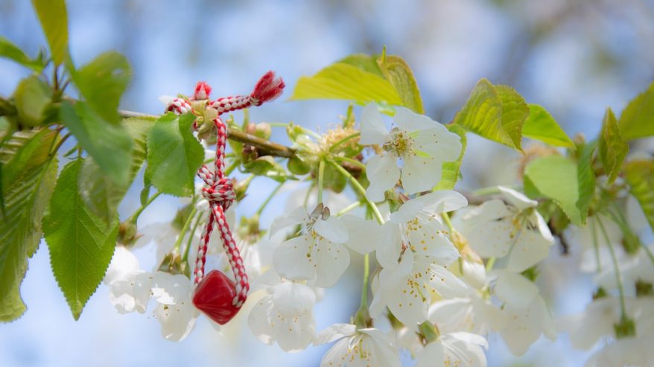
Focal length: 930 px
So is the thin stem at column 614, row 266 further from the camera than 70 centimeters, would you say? No.
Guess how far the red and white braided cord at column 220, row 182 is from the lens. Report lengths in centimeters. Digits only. 25
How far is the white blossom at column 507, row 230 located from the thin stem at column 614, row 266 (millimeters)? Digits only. 53
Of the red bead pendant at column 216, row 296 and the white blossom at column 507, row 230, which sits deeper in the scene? white blossom
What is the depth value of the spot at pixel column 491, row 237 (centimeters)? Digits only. 30
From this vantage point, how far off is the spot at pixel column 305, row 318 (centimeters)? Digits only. 27
